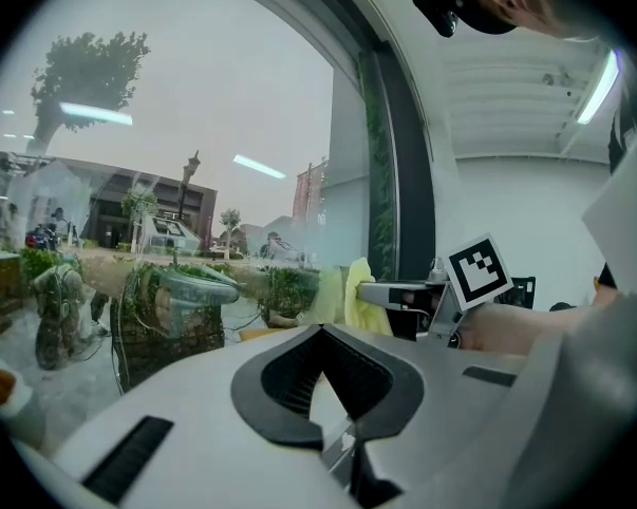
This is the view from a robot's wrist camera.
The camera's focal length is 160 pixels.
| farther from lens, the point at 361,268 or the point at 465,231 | The point at 465,231. |
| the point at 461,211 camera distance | 108 cm. |
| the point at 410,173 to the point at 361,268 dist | 49 cm. |
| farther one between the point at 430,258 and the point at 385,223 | The point at 385,223. |
